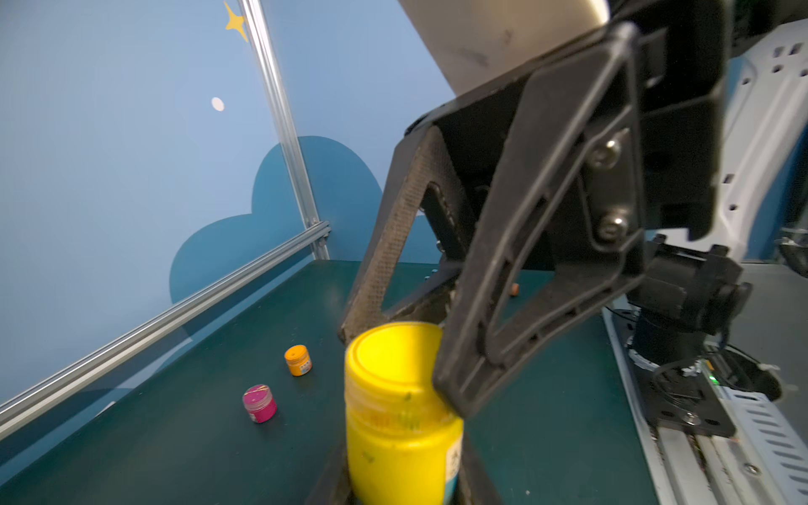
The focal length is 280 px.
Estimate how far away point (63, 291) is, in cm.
40.8
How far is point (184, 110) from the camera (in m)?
0.524
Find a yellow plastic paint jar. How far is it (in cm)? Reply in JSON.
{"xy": [402, 425], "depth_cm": 6.2}
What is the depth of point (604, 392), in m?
0.340
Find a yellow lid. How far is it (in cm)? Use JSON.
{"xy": [394, 400], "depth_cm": 6.1}
